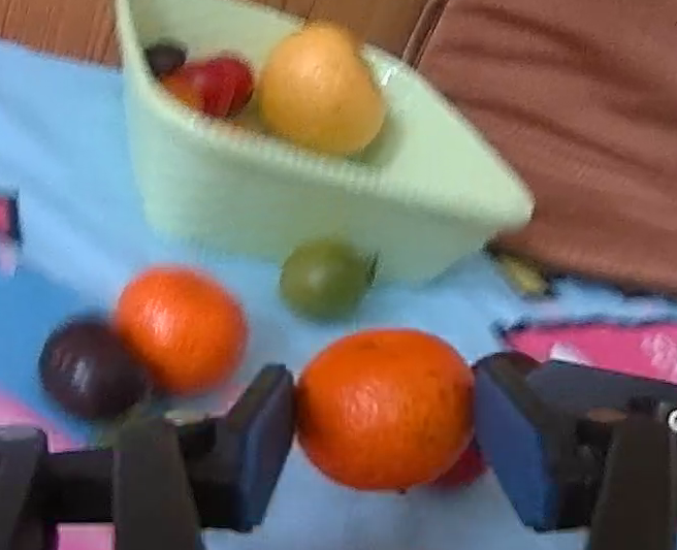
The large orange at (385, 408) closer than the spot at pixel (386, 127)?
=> Yes
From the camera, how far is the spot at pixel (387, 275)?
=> Roughly 30.8 centimeters
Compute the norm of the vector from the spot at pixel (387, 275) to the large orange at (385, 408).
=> Roughly 16.7 centimeters
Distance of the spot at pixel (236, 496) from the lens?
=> Roughly 10.5 centimeters
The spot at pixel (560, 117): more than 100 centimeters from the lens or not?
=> No
